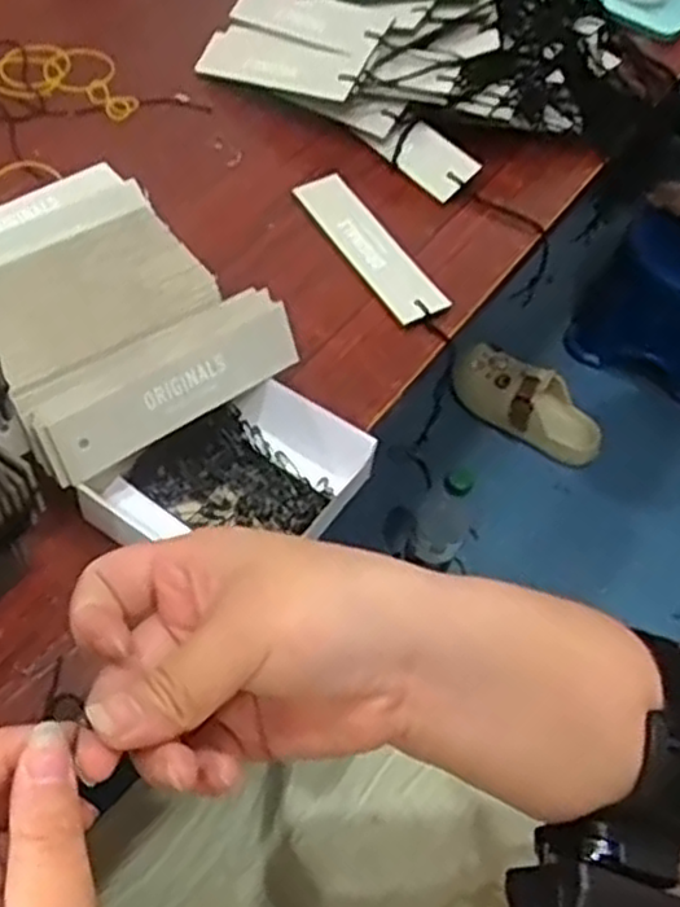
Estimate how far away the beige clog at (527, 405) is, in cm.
135.1
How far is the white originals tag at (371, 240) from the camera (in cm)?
52.7
